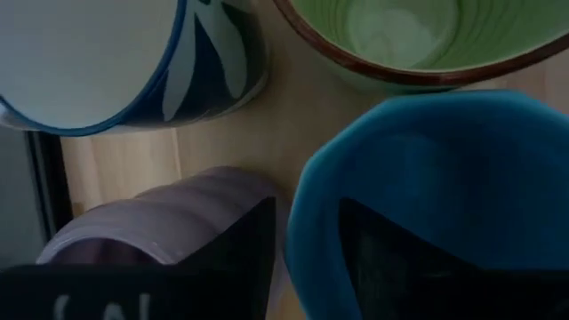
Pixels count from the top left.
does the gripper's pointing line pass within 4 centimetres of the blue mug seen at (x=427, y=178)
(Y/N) N.
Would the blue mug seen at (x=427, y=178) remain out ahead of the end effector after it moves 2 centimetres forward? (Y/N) Y.
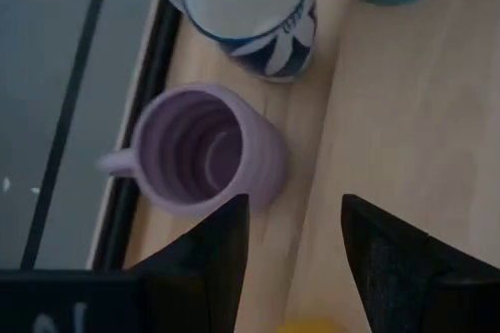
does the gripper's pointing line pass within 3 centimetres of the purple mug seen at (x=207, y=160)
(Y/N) N.
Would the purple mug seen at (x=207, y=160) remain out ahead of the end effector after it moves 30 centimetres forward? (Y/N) N.
